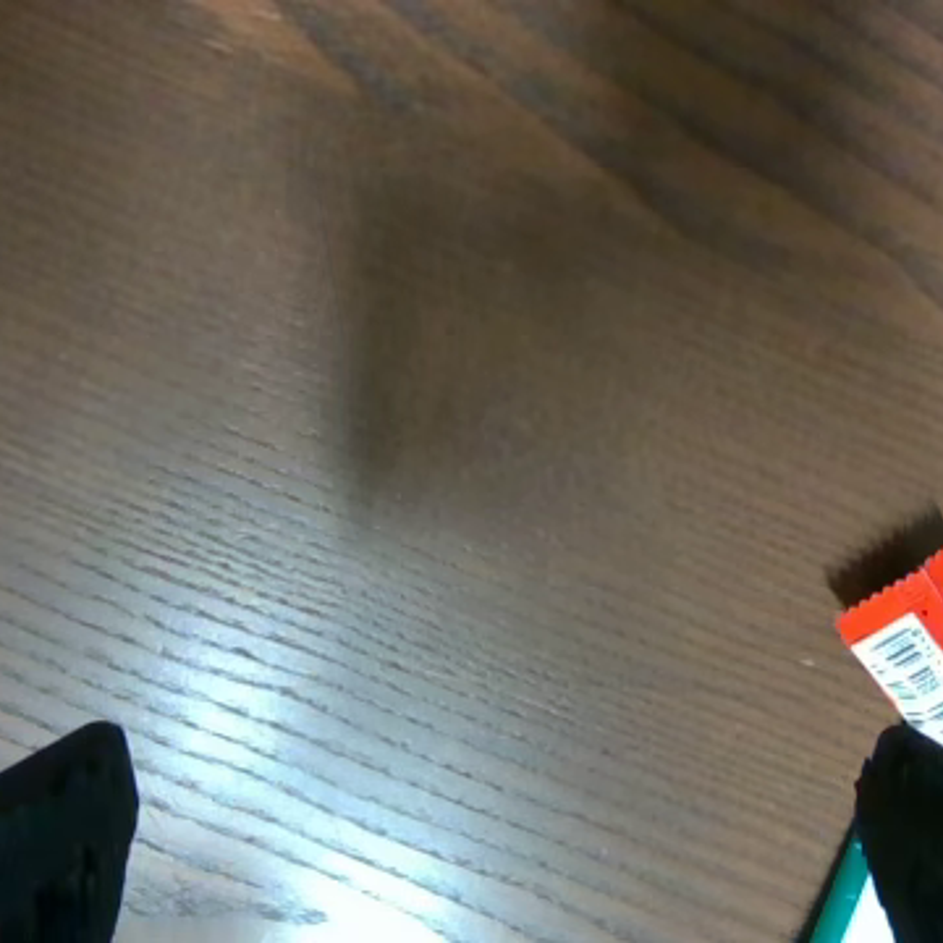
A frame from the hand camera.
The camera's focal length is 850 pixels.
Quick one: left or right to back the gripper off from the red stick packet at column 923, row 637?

left

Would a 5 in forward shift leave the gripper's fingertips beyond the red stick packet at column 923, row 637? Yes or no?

yes

